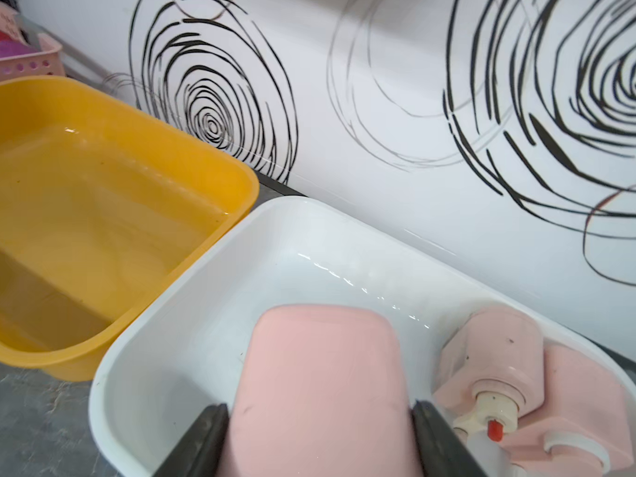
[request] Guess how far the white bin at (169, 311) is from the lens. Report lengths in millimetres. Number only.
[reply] 234
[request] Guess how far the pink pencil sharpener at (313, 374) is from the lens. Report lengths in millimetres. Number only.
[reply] 92
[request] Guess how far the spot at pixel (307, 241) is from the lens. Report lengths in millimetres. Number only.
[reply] 348
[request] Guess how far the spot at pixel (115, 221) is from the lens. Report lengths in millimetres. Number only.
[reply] 353
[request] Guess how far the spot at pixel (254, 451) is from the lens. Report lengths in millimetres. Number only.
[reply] 76
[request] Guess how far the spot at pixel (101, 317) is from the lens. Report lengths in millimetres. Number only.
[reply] 279
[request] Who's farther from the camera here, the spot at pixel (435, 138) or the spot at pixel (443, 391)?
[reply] spot at pixel (435, 138)
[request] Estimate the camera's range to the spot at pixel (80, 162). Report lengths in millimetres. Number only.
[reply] 404
